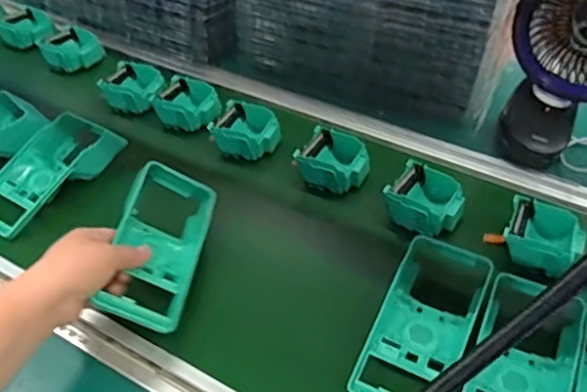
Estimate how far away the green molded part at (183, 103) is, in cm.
80.8
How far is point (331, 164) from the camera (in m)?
0.69
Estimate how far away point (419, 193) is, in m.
0.64
